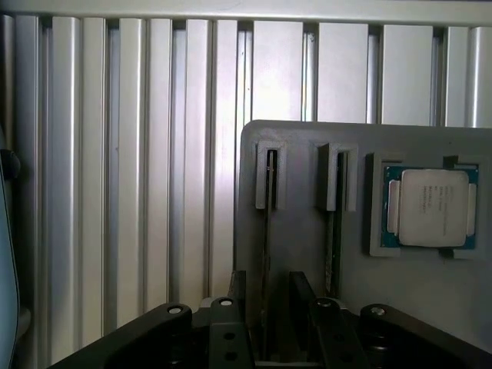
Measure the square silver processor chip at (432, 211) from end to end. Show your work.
Real size ≈ 4.2 cm
Edges: (431, 247), (435, 169)
Size in the image = √((435 - 431)² + (247 - 169)²) = 78 px
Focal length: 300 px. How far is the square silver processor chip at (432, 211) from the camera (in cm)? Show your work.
Depth = focal length × real size / size in the image = 300 × 4.2 / 78 = 16.2 cm
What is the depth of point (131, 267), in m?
0.182
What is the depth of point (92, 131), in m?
0.180
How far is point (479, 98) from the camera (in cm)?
18.2
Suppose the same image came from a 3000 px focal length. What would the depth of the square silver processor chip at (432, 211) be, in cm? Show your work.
Depth = focal length × real size / size in the image = 3000 × 4.2 / 78 = 161.5 cm
